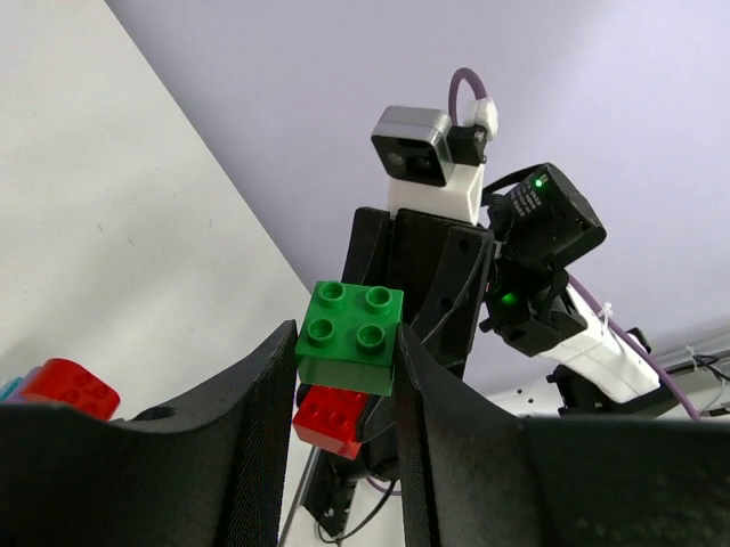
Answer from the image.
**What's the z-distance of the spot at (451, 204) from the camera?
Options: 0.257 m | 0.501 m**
0.257 m

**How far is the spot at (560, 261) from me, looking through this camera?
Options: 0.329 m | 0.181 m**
0.329 m

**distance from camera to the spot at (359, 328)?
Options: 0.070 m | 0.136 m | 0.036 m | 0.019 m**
0.136 m

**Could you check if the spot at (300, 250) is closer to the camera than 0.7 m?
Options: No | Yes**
No

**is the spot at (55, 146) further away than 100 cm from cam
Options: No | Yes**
No

